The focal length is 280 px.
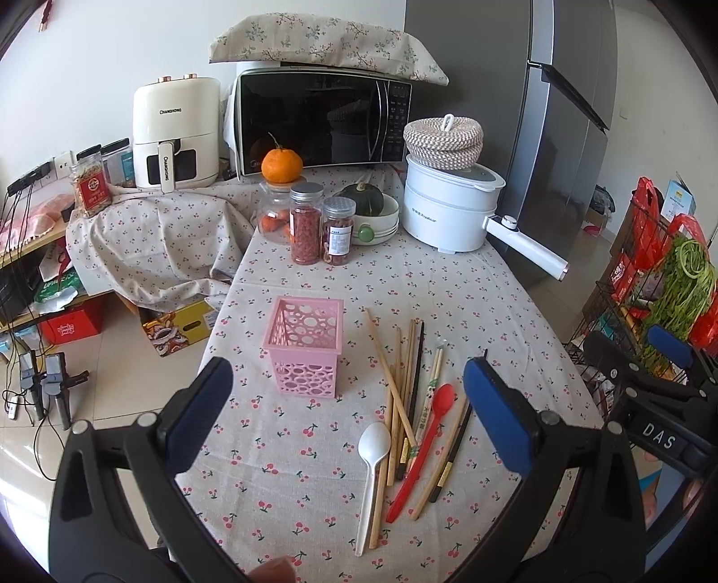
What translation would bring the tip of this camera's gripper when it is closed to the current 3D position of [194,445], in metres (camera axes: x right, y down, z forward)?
(-0.050, 0.019, -0.061)

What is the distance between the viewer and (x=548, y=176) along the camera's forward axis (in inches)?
23.02

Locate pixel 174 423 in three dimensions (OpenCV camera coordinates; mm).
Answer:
(-52, 43, 63)

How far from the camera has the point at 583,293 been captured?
104.3 cm

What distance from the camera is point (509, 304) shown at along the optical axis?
1.548 ft

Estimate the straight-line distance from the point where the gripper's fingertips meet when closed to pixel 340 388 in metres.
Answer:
0.22

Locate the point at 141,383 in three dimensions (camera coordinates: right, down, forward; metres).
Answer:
(-0.574, 0.283, 0.575)

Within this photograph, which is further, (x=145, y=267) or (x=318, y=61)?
(x=145, y=267)

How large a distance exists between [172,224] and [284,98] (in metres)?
0.38

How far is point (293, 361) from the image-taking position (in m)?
0.27

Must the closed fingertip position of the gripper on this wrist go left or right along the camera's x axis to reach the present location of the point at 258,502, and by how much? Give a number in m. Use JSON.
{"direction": "left", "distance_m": 0.089}

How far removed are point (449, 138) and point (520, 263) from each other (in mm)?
573

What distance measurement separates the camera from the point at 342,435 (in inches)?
10.89

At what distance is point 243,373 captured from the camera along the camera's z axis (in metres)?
0.33

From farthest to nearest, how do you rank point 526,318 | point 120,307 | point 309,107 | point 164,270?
point 120,307
point 164,270
point 309,107
point 526,318

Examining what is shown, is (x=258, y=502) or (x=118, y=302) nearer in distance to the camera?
(x=258, y=502)

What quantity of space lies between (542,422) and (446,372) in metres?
0.31

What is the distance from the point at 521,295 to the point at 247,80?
73.1cm

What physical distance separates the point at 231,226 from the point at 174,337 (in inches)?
13.88

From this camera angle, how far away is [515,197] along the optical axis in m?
0.61

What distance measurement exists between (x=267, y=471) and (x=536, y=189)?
0.83 metres

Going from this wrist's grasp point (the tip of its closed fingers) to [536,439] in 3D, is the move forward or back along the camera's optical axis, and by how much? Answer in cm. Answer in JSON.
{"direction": "back", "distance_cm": 7.3}

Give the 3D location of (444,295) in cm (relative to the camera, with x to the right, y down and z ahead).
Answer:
(17.6, 2.5, 48.1)

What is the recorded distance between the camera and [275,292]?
454mm

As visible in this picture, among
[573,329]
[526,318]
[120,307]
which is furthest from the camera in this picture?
[573,329]

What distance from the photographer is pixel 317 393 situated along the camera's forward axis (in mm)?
309
